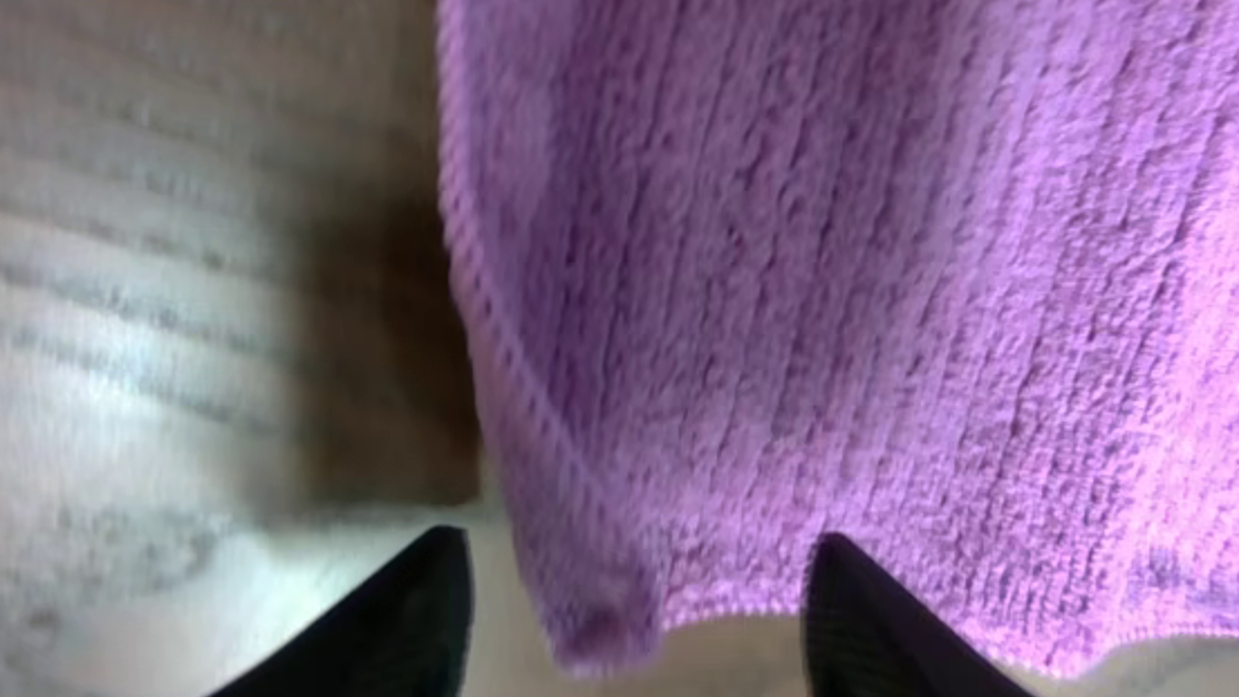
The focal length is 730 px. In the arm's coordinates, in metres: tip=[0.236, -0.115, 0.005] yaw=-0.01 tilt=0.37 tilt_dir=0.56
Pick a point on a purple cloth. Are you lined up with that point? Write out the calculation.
Purple cloth: pixel (892, 169)
Spot straight below the gripper: (627, 564)
Gap right in the picture ≈ 0.045 m
Gap up in the picture ≈ 0.049 m
Picture right, in the arm's axes = (cos(yaw), sin(yaw)) = (cos(-0.01), sin(-0.01)) = (1.000, -0.010)
Picture up, in the arm's axes = (-sin(yaw), cos(yaw)) = (0.010, 1.000)
Move = gap right × picture right + gap up × picture up = 0.045 × (1.000, -0.010) + 0.049 × (0.010, 1.000) = (0.045, 0.049) m
Goal = tip + move = (0.236, -0.115) + (0.045, 0.049) = (0.281, -0.066) m
Distance to move = √(0.045² + 0.049²) = 0.067 m
Lined up (within 0.02 m)? 0.067 ≥ 0.02, so no
